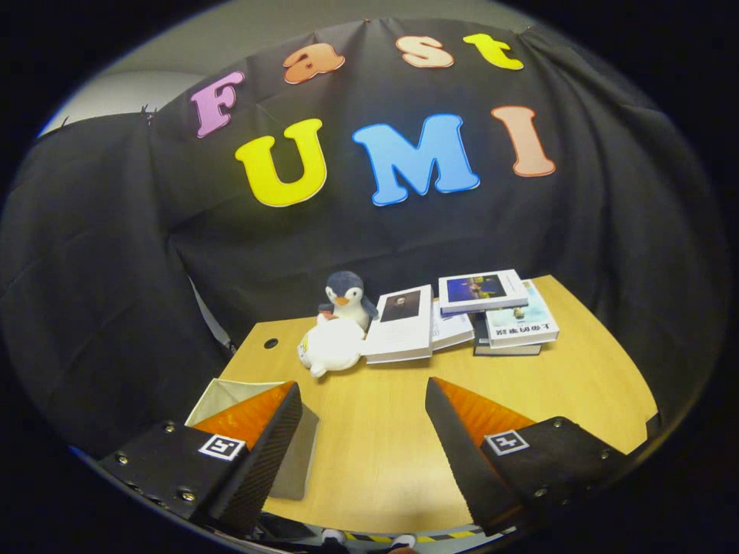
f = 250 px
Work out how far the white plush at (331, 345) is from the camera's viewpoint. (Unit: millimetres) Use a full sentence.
Looking through the camera, the white plush at (331, 345) is about 587 millimetres away.
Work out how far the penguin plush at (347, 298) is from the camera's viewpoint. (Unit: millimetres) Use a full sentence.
Looking through the camera, the penguin plush at (347, 298) is about 662 millimetres away.
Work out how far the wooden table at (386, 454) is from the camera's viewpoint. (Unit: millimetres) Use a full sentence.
Looking through the camera, the wooden table at (386, 454) is about 362 millimetres away.
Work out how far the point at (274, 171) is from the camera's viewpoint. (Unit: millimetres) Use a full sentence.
Looking through the camera, the point at (274, 171) is about 761 millimetres away.
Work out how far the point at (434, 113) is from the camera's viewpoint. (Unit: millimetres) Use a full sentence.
Looking through the camera, the point at (434, 113) is about 617 millimetres away.
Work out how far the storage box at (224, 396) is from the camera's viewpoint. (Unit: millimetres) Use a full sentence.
Looking through the camera, the storage box at (224, 396) is about 423 millimetres away.
